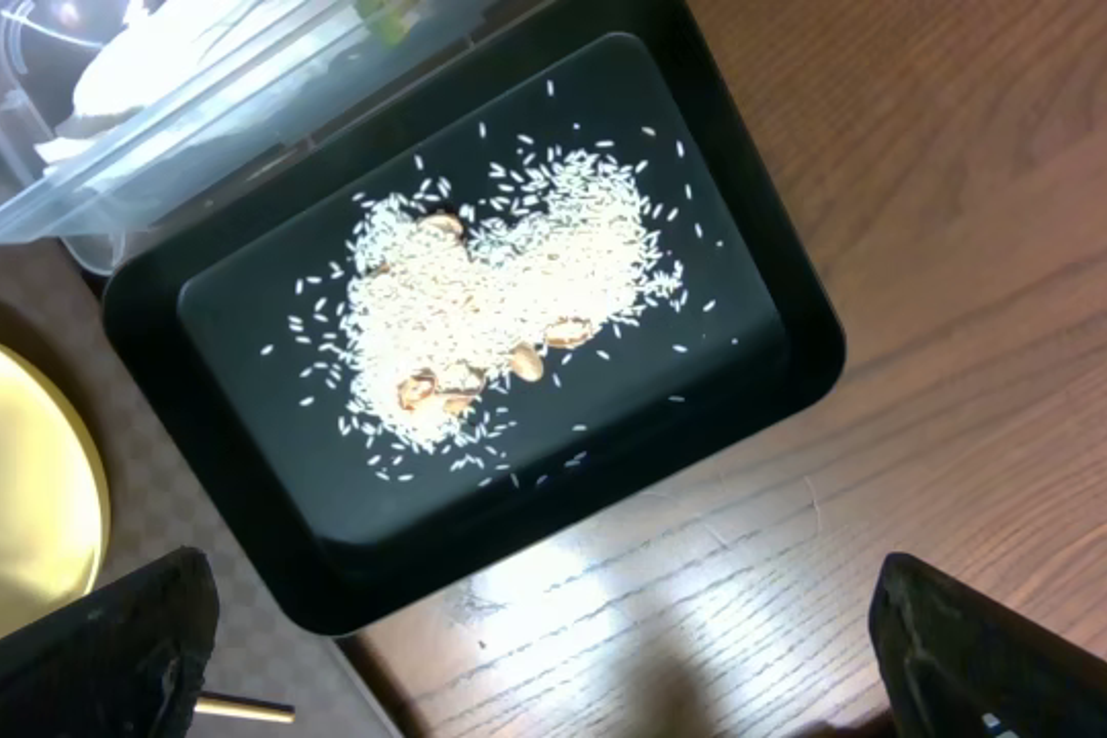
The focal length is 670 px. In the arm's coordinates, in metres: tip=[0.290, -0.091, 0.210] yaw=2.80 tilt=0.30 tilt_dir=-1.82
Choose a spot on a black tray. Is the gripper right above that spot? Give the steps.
Black tray: at (357, 542)
Going straight down, the gripper lands at: (550, 379)
Error right in the picture ≈ -0.096 m
Error up in the picture ≈ -0.085 m
Picture right, in the arm's axes = (cos(yaw), sin(yaw)) = (cos(2.80), sin(2.80)) = (-0.942, 0.335)
Picture up, in the arm's axes = (-sin(yaw), cos(yaw)) = (-0.335, -0.942)
Move = error right × picture right + error up × picture up = -0.096 × (-0.942, 0.335) + (-0.085) × (-0.335, -0.942) = (0.119, 0.048) m
Target = tip + move = (0.290, -0.091) + (0.119, 0.048) = (0.409, -0.043) m
Length of the move = √(0.119² + 0.048²) = 0.128 m
Lined up (within 0.02 m)? 0.128 ≥ 0.02, so no
